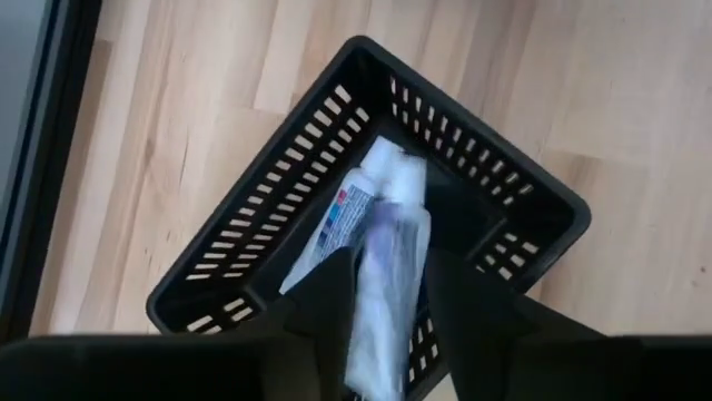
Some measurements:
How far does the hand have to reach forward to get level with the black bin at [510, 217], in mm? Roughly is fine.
About 61 mm.
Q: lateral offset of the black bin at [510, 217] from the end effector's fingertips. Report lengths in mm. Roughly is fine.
61 mm to the right.
